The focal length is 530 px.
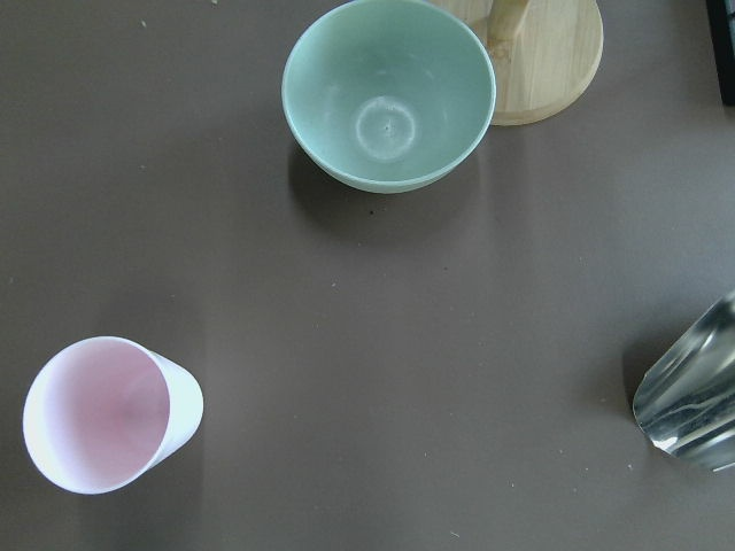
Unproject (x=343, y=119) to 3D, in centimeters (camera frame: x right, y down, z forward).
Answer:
(-1.8, -11.0, 38.0)

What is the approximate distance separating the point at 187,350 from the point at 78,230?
0.393ft

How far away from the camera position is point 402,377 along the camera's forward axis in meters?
0.351

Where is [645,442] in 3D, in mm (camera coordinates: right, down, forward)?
(178, 109, 341)

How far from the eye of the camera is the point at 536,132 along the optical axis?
15.33 inches

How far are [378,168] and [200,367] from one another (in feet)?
0.599

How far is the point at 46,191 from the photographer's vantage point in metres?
0.384

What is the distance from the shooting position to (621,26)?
0.408 metres

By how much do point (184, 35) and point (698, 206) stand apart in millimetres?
402

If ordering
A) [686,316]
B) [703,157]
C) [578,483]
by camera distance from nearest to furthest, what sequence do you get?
[578,483]
[686,316]
[703,157]

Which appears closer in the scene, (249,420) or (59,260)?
(249,420)

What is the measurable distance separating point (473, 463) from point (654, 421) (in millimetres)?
116

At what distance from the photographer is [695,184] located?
379 mm

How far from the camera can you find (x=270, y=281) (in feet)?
1.203

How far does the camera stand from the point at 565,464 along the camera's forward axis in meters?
0.338

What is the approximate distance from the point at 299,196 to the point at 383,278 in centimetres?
8.5

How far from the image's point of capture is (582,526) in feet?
1.083

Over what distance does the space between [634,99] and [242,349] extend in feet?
1.106

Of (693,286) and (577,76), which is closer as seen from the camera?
(693,286)

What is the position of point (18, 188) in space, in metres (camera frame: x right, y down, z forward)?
(-0.254, -0.062, 0.384)

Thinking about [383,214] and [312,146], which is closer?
[312,146]

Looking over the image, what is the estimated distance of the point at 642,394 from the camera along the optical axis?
1.097ft

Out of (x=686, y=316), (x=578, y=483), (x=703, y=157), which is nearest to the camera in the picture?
(x=578, y=483)
